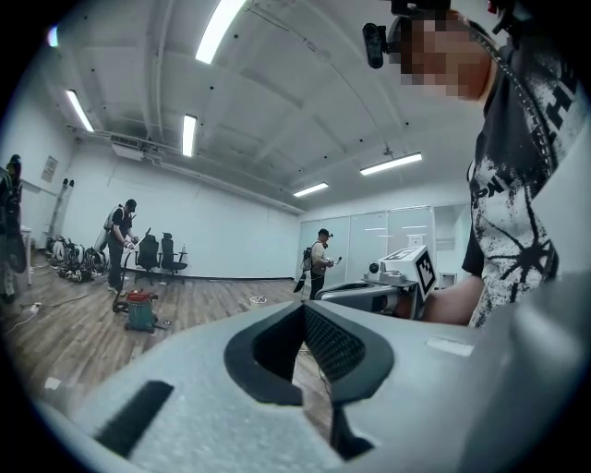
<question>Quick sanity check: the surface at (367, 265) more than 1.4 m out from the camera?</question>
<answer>yes</answer>
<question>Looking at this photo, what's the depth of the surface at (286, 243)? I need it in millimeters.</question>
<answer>around 5309 mm</answer>
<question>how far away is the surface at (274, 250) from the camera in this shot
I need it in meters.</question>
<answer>around 4.960 m</answer>
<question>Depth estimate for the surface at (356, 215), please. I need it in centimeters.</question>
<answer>around 382.4 cm</answer>
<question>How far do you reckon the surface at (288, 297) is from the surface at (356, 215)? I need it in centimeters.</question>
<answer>around 289.5 cm</answer>
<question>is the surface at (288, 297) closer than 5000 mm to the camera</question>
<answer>yes</answer>
